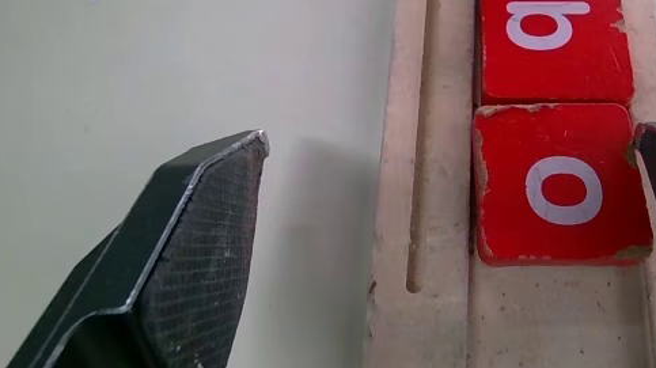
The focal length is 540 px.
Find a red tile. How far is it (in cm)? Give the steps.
Position in the image: (560, 188)
Opposite edges: (477, 184), (640, 184)
Span in the image = 640 − 477 = 163 px
Physical span ≈ 3.0 cm
Distance from the camera = focal length × physical span / span in the image = 540 × 3.0 / 163 = 9.9 cm
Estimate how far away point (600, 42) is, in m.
0.113
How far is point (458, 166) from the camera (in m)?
0.110
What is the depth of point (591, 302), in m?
0.099
